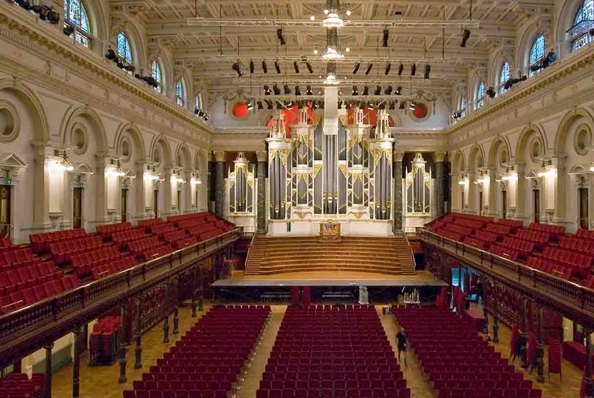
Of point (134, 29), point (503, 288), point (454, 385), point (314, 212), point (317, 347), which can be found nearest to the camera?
point (454, 385)

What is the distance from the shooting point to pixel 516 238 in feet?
62.1

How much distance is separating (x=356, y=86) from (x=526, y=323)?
18923mm

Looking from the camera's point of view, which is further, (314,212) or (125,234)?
(314,212)

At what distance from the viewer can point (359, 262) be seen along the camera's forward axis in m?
26.1

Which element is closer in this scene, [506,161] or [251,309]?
[251,309]

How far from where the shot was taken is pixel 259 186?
107 ft

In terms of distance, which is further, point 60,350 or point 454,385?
point 60,350

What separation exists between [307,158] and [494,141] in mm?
10057

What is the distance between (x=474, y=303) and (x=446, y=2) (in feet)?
43.6

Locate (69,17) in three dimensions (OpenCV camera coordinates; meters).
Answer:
(-7.53, -6.07, 18.00)

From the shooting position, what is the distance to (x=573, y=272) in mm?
12854

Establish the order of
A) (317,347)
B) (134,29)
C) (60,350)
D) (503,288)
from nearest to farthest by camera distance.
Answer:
(317,347) → (60,350) → (503,288) → (134,29)

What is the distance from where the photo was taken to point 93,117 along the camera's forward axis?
18.5 m

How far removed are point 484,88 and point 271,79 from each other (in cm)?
1253

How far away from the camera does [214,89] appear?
34.1m

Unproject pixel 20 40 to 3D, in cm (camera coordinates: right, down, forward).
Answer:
(-710, -413, 1414)

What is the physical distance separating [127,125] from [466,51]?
55.8 feet

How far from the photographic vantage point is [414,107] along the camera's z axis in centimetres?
3051

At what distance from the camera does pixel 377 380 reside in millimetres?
10331

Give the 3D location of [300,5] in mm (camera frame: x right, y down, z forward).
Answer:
(172, -7719, 20809)

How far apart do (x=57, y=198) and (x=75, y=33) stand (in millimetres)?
5755

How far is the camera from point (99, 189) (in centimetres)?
1921
